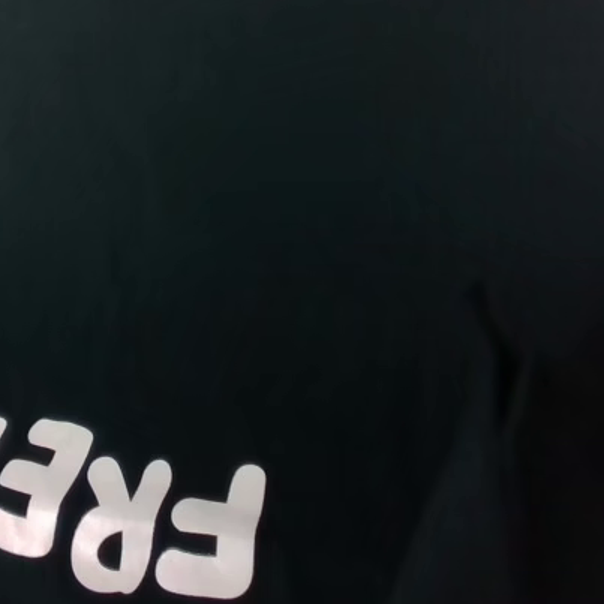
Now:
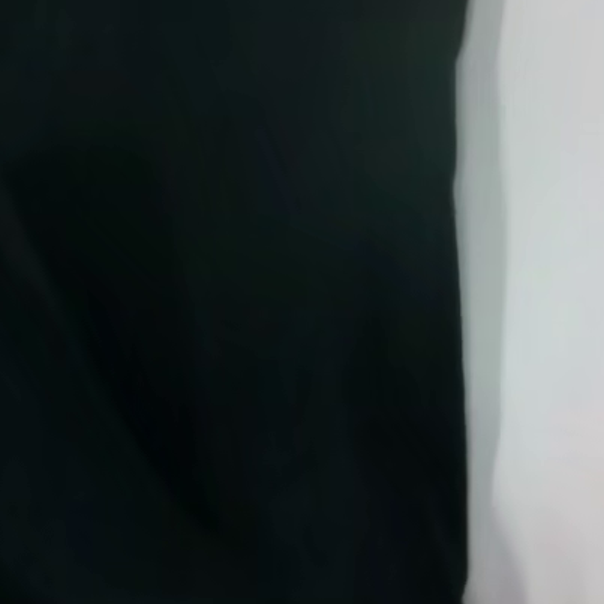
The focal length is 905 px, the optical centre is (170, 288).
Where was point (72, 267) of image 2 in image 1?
out of view
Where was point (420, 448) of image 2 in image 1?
out of view
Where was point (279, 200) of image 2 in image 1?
out of view
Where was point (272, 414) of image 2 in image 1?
out of view
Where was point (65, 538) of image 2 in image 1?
out of view
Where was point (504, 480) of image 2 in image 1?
out of view
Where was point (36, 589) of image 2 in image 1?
out of view
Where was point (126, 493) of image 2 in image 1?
out of view
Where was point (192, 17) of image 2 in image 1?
[498, 579]
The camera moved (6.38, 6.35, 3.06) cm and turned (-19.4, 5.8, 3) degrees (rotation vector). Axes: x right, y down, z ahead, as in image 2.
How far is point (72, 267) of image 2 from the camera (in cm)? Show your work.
Same point in image 1: out of view, so can't triangulate
Depth by eye ~ 25.9 cm
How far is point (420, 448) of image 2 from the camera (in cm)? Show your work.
Same point in image 1: out of view, so can't triangulate
Depth by eye ~ 21.8 cm
